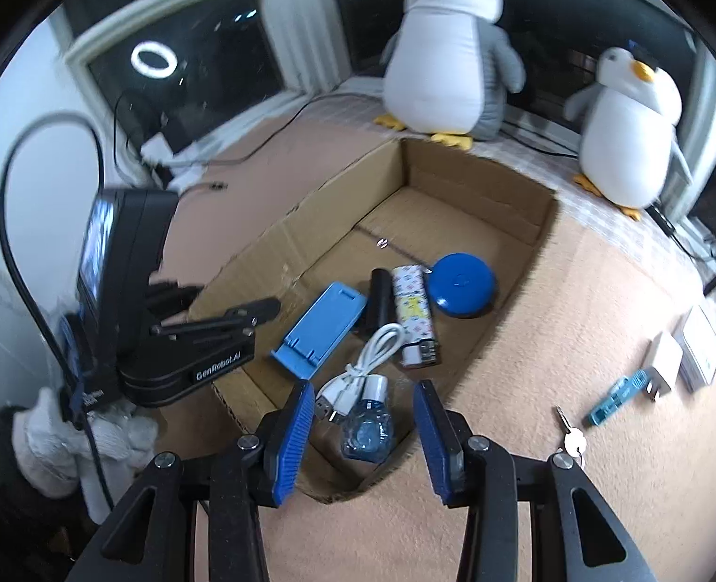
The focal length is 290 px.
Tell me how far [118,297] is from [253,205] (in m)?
0.272

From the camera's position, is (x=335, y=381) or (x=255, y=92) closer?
(x=335, y=381)

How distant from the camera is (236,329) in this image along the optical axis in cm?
16.6

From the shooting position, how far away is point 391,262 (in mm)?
245

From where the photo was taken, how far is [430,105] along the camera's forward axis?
0.314 meters

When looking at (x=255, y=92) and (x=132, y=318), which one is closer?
(x=132, y=318)

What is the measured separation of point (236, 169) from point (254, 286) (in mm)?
288

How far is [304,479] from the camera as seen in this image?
122 millimetres

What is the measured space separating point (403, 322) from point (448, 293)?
39 millimetres

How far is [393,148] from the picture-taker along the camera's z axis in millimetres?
259

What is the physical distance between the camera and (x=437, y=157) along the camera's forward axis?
248 mm

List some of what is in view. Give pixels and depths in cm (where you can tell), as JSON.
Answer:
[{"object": "small clear blue bottle", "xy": [369, 426]}, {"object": "key", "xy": [571, 436], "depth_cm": 14.5}, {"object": "blue clip", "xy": [618, 398]}, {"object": "white box", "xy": [700, 356]}, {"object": "cardboard box", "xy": [484, 193], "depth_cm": 23.7}, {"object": "white cable", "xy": [361, 363]}]

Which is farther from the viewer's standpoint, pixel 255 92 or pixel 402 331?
pixel 255 92

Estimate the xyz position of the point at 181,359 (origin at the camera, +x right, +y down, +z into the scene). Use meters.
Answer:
(-0.088, 0.032, 0.123)

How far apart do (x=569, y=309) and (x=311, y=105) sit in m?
0.586

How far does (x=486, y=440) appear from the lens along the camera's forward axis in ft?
0.233

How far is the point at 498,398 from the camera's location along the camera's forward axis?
17.3 cm

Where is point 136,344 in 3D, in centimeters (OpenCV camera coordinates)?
(-10.9, 2.4, 10.9)
